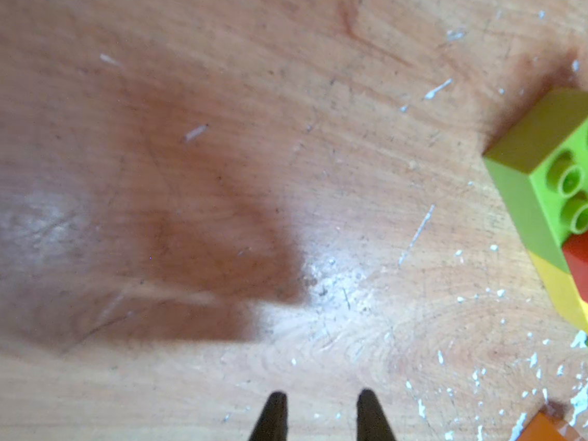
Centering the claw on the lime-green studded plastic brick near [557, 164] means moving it 6.7 centimeters right and 5.5 centimeters up.
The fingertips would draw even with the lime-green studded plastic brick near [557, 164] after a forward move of 3.2 centimeters.
